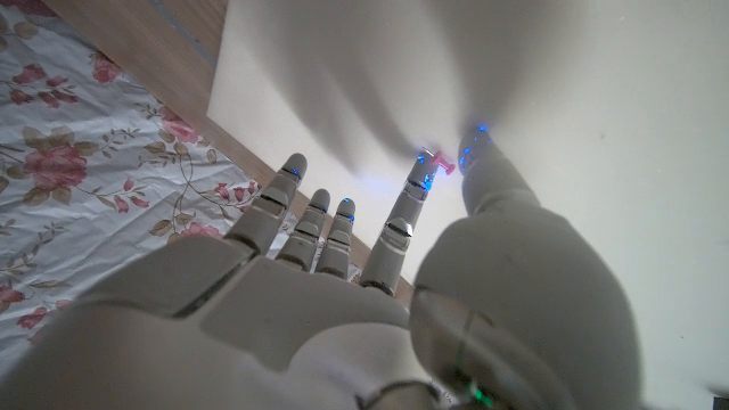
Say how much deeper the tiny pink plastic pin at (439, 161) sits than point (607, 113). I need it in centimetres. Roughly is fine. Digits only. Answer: 6
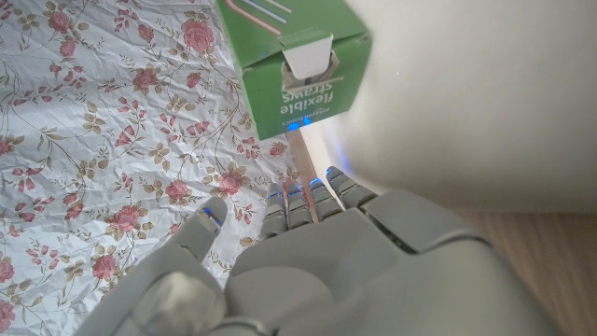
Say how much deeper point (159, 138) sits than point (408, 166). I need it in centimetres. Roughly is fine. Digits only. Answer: 41
